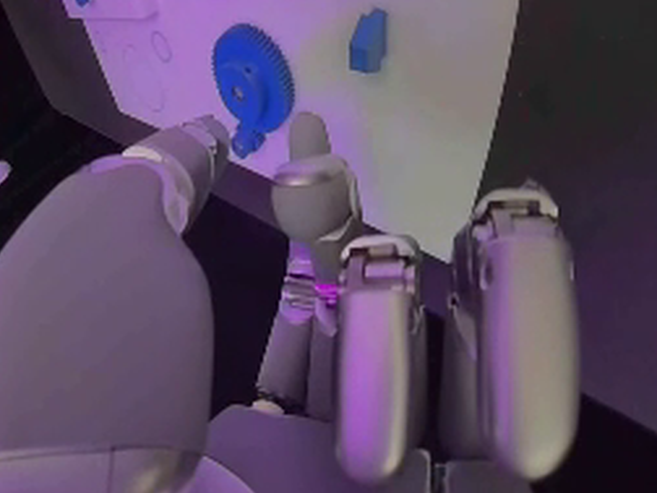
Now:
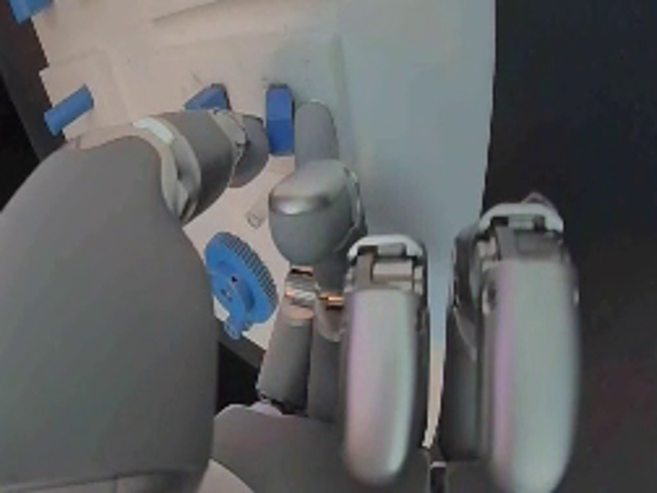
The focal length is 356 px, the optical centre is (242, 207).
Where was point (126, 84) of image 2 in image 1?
out of view
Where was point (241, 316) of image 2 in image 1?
[254, 125]
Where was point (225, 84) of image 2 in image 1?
out of view
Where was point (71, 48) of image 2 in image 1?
out of view
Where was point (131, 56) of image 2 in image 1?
out of view
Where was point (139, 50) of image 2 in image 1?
out of view
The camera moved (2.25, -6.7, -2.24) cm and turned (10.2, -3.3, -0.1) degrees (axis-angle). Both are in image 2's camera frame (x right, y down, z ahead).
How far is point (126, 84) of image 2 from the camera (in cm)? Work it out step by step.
In image 1: out of view, so can't triangulate
Estimated depth ≈ 23.6 cm
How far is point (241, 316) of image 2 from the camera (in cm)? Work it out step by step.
In image 1: (254, 125)
Lens distortion: too large to triangulate
Estimated depth ≈ 26.1 cm
